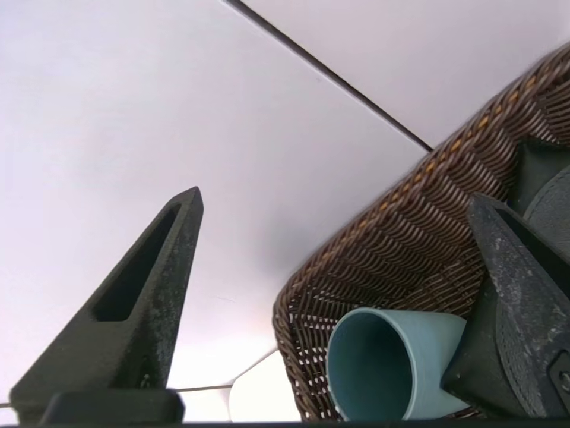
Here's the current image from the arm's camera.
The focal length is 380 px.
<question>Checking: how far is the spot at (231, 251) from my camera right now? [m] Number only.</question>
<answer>0.284</answer>
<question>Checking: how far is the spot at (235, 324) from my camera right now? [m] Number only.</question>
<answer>0.379</answer>
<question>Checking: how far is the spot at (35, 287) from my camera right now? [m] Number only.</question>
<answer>0.259</answer>
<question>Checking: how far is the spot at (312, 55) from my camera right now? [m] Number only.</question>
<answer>0.180</answer>
